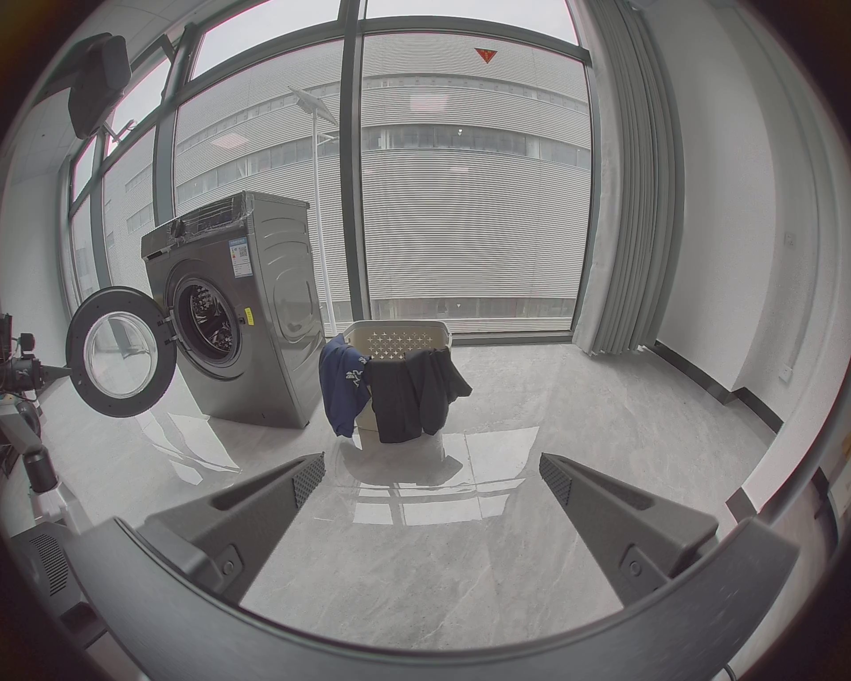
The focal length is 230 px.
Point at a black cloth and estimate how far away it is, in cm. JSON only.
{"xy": [415, 391], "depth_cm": 67.3}
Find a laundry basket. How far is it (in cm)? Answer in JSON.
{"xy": [388, 339], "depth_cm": 91.3}
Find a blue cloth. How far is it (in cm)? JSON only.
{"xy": [341, 362], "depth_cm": 64.7}
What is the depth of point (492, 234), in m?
1.254
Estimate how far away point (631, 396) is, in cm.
91.5
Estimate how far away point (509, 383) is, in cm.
108.5
